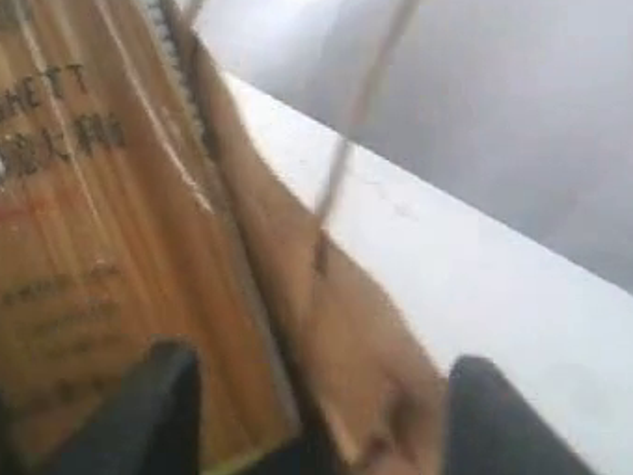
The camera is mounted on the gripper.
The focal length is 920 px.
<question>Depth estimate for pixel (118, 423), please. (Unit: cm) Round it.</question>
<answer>around 9 cm</answer>
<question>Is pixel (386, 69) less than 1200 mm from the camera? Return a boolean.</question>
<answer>true</answer>
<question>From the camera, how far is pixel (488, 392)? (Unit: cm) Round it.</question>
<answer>around 11 cm</answer>
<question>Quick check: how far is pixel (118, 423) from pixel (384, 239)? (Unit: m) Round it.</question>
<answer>around 0.47 m</answer>
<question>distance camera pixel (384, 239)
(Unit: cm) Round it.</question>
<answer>around 56 cm</answer>
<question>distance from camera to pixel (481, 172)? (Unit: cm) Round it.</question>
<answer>around 71 cm</answer>
